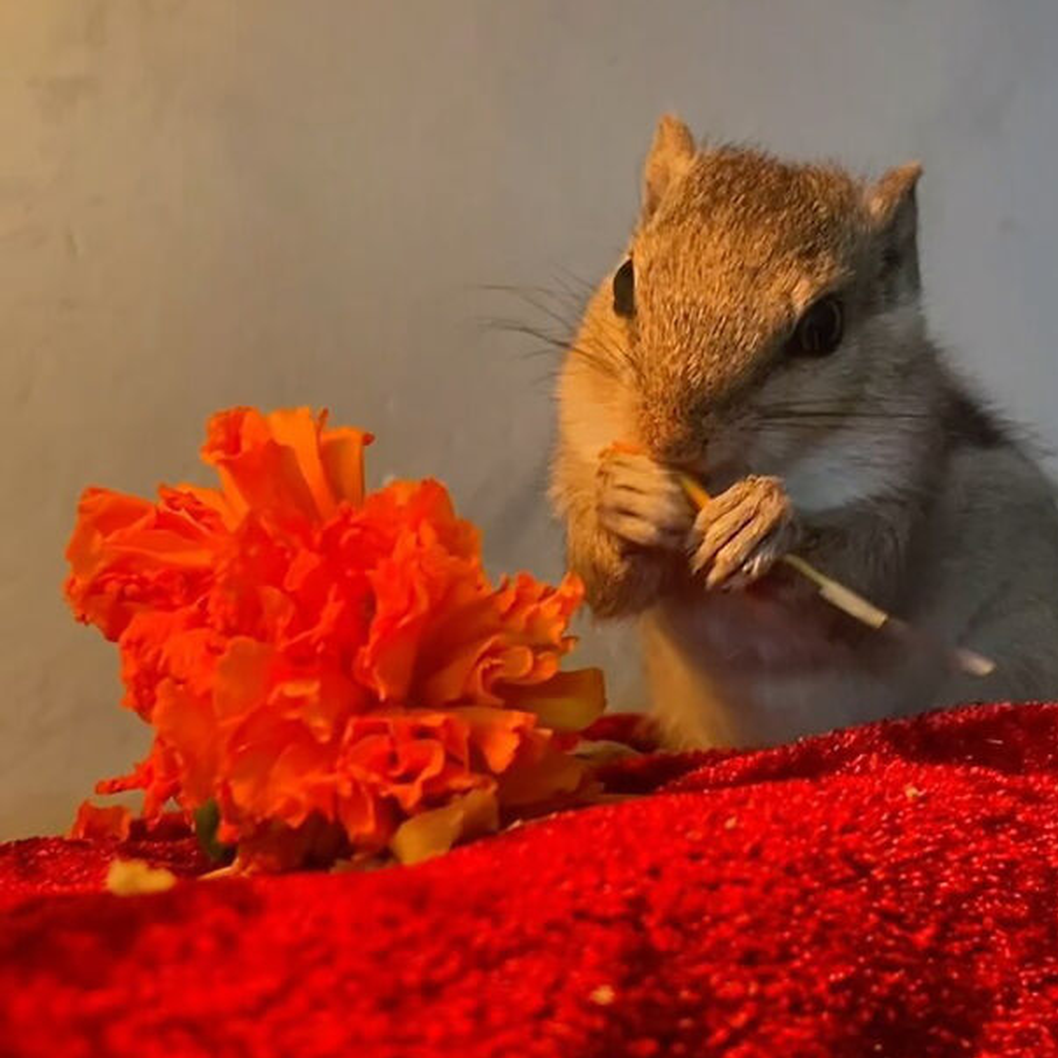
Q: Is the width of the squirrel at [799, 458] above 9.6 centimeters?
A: No
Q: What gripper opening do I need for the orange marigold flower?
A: 5.9 centimeters
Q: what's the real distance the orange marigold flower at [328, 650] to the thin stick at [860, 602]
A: 7.3 centimeters
